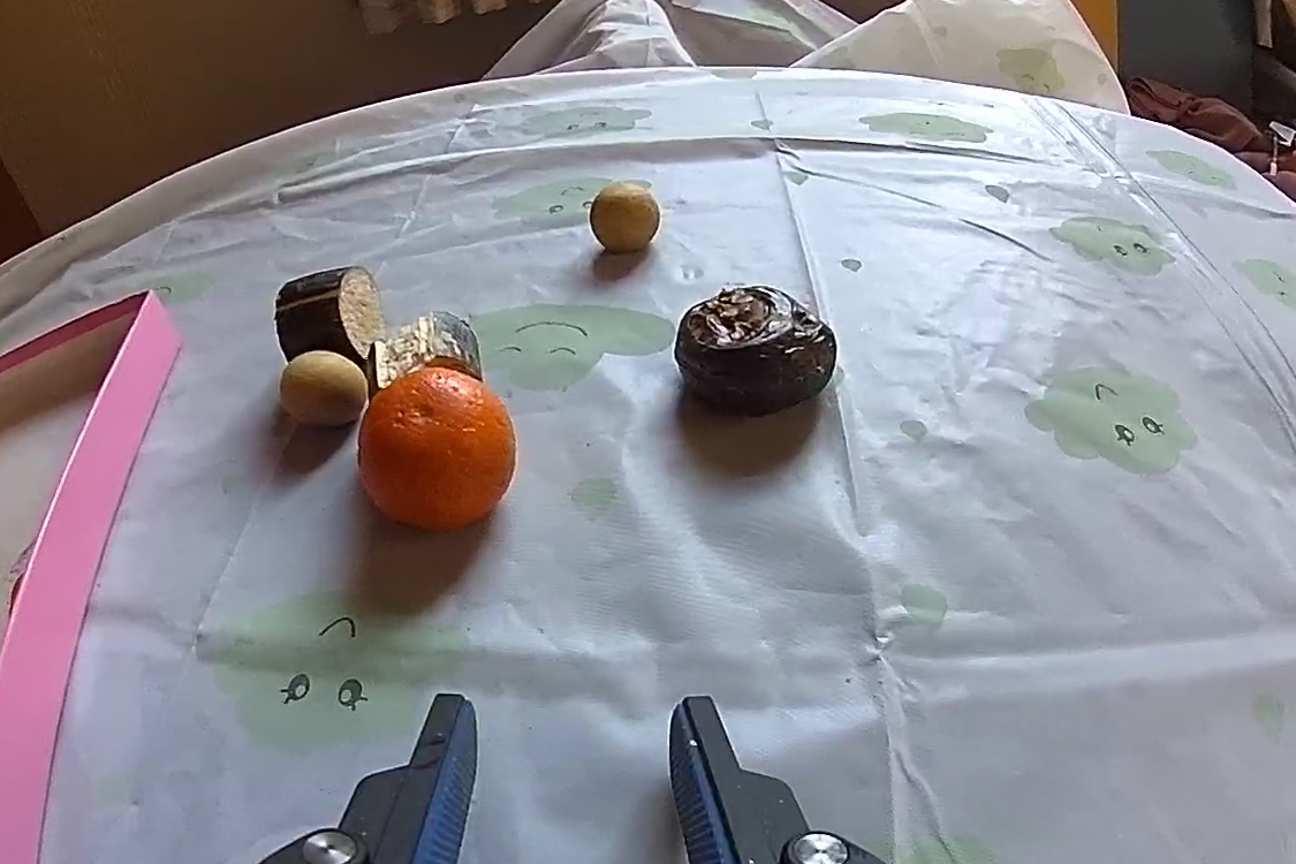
Could you work out the distance between the orange near [437, 439] and the dark wrinkled fruit near [757, 350]? Answer in centimeters.
8.2 cm.

Tell me the distance from the viewpoint to the orange near [437, 439]. Answer in centimeters.
15.7 cm.

Tell me how wide the orange near [437, 439] is. Answer in centimeters.
3.7 cm.

Depth estimate for the dark wrinkled fruit near [757, 350], please. Answer in centimeters.
16.9 cm.

